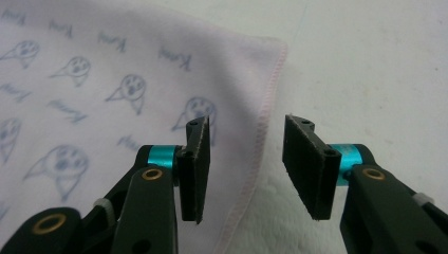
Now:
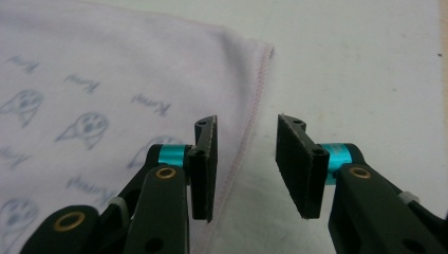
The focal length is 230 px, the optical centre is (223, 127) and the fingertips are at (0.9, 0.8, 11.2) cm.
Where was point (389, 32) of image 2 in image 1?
[425, 18]
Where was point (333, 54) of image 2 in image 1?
[372, 38]
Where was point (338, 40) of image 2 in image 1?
[376, 26]
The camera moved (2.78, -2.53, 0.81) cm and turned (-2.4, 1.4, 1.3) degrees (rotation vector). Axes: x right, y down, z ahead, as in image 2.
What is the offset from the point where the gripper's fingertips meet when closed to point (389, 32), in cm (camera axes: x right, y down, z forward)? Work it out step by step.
In image 1: (425, 18)
Lens distortion: small
Without the rotation = (425, 18) rotated by (2.4, -1.4, -1.3) degrees = (417, 4)
Shift in x = 417 - 389 = 28 px
Pixels from centre = 417 - 223 = 194 px
Depth = (focal length × move right - pixels from centre × move ahead) / shift = (230 × 2.78 - 194 × 0.81) / 28 = (639.4 - 157.14) / 28 = 482.26 / 28 = 17.2 cm
Right of the camera ≈ 12.6 cm
Down from the camera ≈ -7.2 cm
From the fingertips = (right, down, depth) - fingertips = (12.6, -7.2, 17.2) - (0.9, 0.8, 11.2) = (11.7, -8.0, 6.0) cm
Would the fingertips close on that exact spot? no
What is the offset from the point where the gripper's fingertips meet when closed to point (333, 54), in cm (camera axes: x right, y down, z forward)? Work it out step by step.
In image 1: (372, 38)
Lens distortion: small
Without the rotation = (372, 38) rotated by (2.4, -1.4, -1.3) degrees = (364, 25)
Shift in x = 364 - 333 = 31 px
Pixels from centre = 364 - 223 = 141 px
Depth = (focal length × move right - pixels from centre × move ahead) / shift = (230 × 2.78 - 141 × 0.81) / 31 = (639.4 - 114.21) / 31 = 525.19 / 31 = 16.9 cm
Right of the camera = (x - centre x) × depth / focal length = (333 - 223) × 16.9 / 230 = 8.1 cm
Down from the camera = (y - centre y) × depth / focal length = (54 - 127) × 16.9 / 230 = -5.4 cm
From the fingertips = (right, down, depth) - fingertips = (8.1, -5.4, 16.9) - (0.9, 0.8, 11.2) = (7.2, -6.2, 5.7) cm
Would the fingertips close on that exact spot? no
